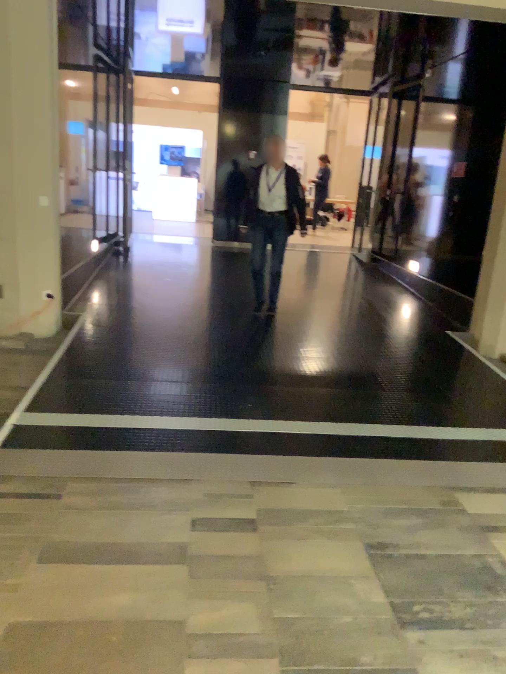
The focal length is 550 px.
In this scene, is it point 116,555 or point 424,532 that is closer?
point 116,555

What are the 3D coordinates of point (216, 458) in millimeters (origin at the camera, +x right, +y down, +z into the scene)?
(-212, 687, 3088)

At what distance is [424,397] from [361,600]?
215 cm

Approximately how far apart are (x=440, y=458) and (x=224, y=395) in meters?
1.46

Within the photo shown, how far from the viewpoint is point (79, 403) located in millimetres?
3533

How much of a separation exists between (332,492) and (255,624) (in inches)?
39.3

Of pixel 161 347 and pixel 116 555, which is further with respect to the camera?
pixel 161 347

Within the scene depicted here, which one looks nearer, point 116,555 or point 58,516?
point 116,555

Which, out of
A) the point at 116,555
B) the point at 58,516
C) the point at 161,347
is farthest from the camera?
the point at 161,347

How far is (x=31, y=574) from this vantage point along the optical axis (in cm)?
211

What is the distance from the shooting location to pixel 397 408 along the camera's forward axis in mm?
3811

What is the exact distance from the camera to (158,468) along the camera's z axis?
9.61 ft

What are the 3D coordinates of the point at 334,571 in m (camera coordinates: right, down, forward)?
(0.33, 0.96, 2.25)

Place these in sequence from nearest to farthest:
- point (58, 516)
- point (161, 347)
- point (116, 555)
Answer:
1. point (116, 555)
2. point (58, 516)
3. point (161, 347)

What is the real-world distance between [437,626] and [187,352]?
116 inches

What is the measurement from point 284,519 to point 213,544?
39 cm

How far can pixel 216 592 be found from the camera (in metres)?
2.09

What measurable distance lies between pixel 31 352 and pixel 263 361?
6.27 ft

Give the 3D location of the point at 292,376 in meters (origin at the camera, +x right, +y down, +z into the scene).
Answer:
(0.30, 0.32, 4.25)

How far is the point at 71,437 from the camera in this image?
124 inches

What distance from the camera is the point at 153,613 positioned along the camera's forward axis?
1.96 m

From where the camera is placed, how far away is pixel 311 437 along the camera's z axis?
336cm

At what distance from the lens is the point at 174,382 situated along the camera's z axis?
3979 millimetres
